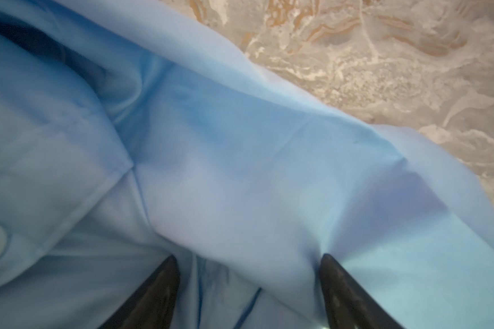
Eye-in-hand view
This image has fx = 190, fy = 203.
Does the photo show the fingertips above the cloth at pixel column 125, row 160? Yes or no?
no
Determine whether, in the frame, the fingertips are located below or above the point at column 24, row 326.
above
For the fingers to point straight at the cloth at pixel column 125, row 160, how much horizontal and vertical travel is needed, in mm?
52 mm to the left; 50 mm up
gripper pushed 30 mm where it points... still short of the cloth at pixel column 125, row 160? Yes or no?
no
